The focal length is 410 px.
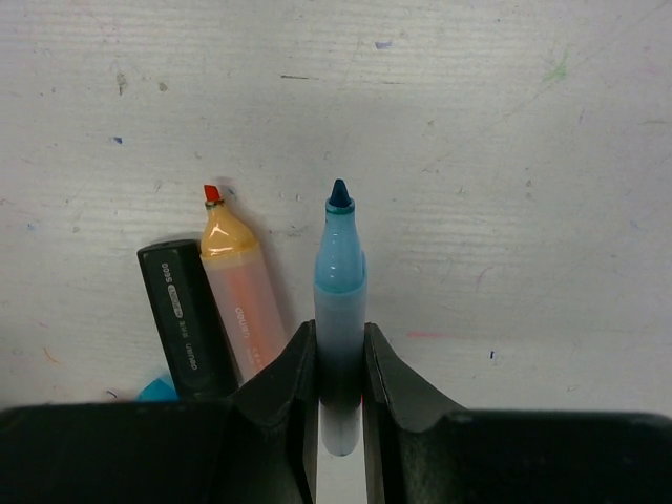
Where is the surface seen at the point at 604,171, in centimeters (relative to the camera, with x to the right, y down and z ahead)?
(9.8, -3.3, 15.5)

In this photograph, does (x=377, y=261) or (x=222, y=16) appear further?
(x=377, y=261)

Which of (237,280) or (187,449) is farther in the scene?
(237,280)

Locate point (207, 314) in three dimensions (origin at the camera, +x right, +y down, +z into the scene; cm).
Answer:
(-5.6, 2.3, 16.8)

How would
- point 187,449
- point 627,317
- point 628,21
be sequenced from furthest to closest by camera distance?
point 627,317
point 628,21
point 187,449

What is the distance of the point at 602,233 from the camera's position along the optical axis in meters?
0.163

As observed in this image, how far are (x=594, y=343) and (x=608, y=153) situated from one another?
0.269 ft

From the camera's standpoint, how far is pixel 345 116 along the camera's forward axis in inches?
5.91

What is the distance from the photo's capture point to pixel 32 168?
15.9 cm

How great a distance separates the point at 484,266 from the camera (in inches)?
6.64

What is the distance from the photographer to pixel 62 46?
144 millimetres

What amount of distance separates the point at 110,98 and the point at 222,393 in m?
0.124

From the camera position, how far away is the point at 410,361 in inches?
7.27

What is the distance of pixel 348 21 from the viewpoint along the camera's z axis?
14.0 cm

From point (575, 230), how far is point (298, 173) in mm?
111

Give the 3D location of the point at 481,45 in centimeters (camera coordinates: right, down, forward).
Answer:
(4.7, -7.4, 14.1)

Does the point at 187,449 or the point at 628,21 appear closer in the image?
the point at 187,449

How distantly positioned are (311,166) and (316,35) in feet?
0.147

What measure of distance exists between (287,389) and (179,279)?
3.68 inches

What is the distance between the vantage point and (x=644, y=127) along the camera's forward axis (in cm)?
14.9

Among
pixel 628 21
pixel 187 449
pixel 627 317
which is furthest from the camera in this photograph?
pixel 627 317

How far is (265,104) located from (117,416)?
133mm

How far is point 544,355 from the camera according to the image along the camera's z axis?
182 millimetres
